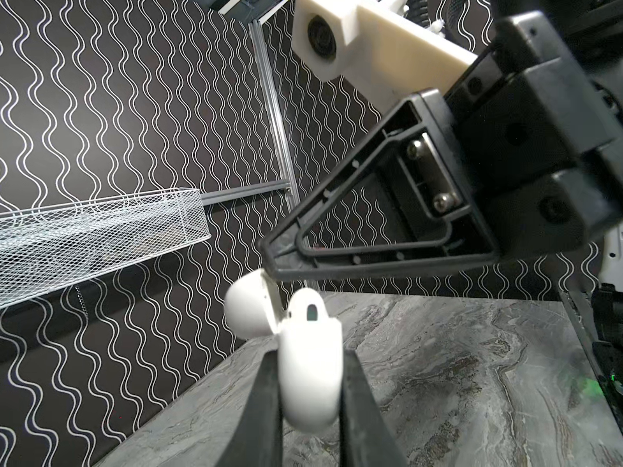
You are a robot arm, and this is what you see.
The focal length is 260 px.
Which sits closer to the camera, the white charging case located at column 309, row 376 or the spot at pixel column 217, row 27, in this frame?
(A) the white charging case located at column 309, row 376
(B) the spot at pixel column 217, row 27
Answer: (A)
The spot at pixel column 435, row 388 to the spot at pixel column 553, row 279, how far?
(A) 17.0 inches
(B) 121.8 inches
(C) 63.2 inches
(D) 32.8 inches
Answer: (A)
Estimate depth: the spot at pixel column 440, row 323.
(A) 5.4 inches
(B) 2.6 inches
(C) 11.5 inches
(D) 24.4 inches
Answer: (D)
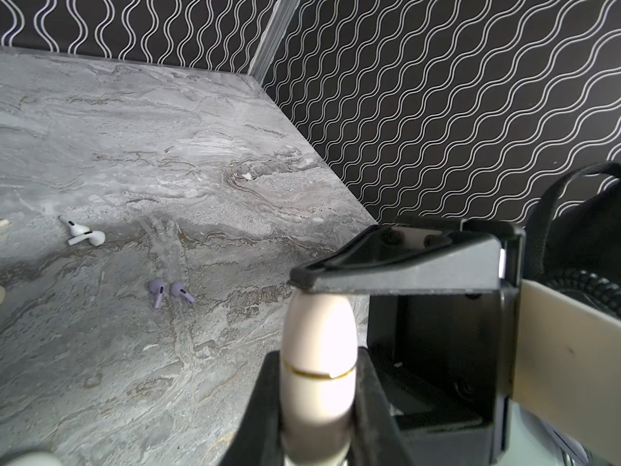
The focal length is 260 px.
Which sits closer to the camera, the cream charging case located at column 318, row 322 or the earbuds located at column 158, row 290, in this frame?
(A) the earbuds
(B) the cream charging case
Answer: (B)
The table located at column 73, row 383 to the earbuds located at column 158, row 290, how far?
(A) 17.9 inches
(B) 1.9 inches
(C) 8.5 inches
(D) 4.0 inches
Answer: (D)
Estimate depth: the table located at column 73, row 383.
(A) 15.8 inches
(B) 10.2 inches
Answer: (B)
